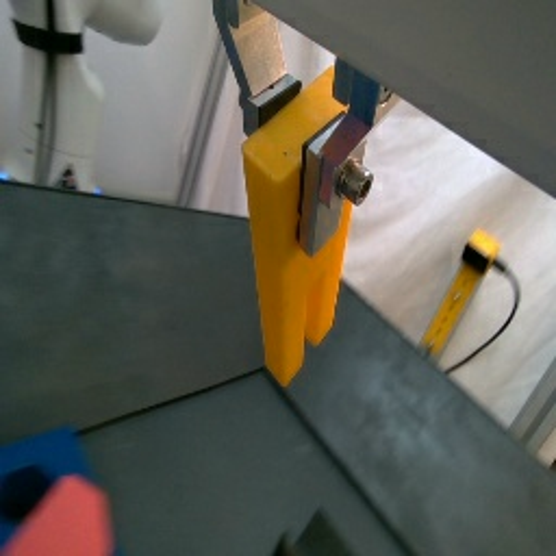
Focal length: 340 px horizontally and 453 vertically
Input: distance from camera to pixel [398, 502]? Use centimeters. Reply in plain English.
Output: Pixel [398, 502] lies at roughly 49.0 centimeters from the camera.
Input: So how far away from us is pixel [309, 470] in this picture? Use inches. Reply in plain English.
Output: The camera is separated from pixel [309, 470] by 19.7 inches.
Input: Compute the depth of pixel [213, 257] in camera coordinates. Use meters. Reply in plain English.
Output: Relative to the camera, pixel [213, 257] sits at a depth of 0.553 meters.
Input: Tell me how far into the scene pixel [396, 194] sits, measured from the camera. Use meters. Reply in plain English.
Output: Pixel [396, 194] appears at a camera distance of 0.707 meters.
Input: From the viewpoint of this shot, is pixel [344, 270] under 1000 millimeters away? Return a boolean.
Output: True
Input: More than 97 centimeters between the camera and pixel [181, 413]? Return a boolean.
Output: False
